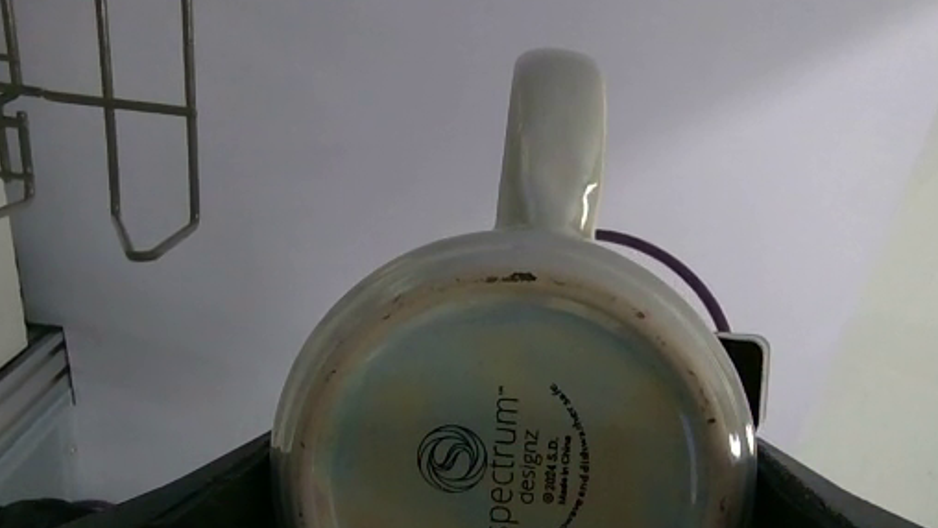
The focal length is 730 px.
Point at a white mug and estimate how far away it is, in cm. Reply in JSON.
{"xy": [516, 440], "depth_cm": 11.1}
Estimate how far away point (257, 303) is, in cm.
74.5
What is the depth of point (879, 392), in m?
1.001
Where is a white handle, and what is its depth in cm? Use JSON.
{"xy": [553, 167], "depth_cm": 13.4}
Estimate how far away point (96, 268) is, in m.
0.703
